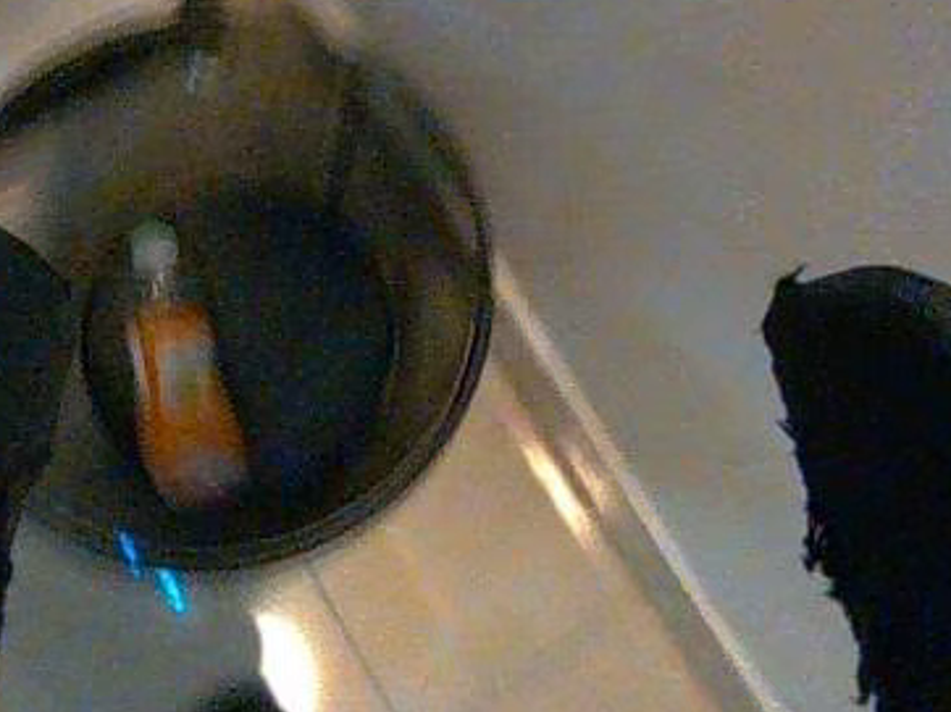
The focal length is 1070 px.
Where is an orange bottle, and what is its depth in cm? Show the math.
Location: (190, 434)
Opposite edges: (131, 239), (210, 506)
Size in the image = √((210 − 131)² + (506 − 239)²) = 278 px
Physical size ≈ 16.9 cm
Depth = focal length × physical size ÷ size in the image = 1070 × 16.9 ÷ 278 = 65.0 cm
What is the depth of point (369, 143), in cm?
63.3
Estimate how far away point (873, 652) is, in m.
0.08
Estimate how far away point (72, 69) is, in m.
0.68
